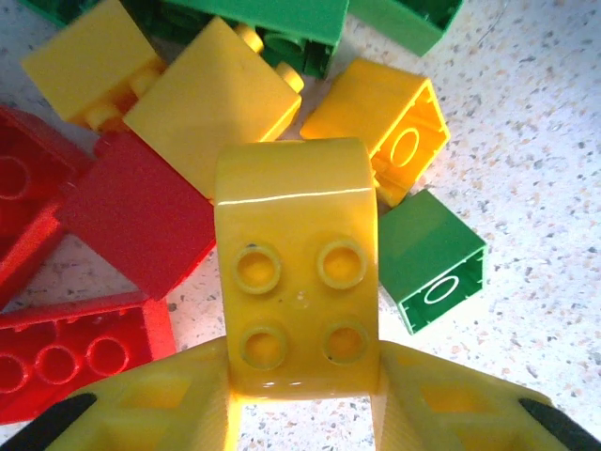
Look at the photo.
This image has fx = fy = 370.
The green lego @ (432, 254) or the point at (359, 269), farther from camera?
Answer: The green lego @ (432, 254).
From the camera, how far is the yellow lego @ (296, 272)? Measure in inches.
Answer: Roughly 3 inches.
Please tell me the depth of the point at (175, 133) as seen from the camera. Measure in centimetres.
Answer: Roughly 10 centimetres.
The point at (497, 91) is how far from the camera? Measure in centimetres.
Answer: Roughly 13 centimetres.
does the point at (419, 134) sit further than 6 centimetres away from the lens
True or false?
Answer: True.
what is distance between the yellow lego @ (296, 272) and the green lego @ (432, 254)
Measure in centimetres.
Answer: Roughly 5 centimetres.
